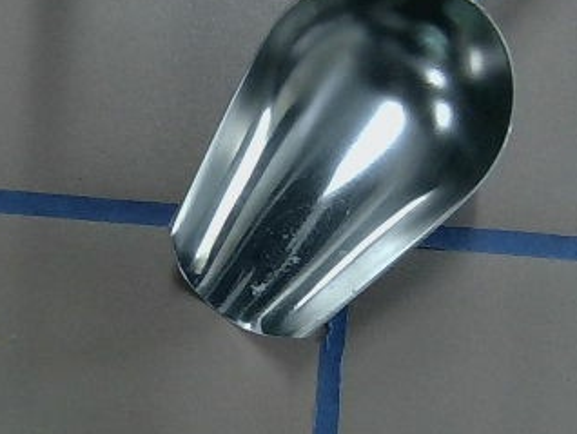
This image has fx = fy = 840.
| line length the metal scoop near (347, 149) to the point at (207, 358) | 10 cm |
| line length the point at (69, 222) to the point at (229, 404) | 10 cm |
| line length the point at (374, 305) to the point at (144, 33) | 15 cm |
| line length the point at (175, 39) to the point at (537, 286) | 18 cm |
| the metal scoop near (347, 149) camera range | 33 cm |
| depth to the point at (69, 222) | 35 cm |
